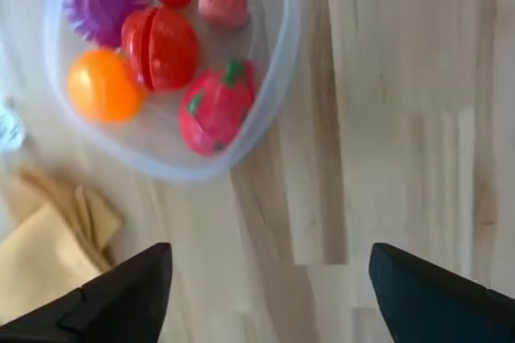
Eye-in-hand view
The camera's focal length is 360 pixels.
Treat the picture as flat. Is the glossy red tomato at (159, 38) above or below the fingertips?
above
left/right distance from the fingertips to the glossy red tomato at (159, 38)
left: 0.065 m
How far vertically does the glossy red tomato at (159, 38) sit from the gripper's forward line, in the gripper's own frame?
up: 0.075 m
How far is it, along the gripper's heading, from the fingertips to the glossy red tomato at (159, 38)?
0.147 m
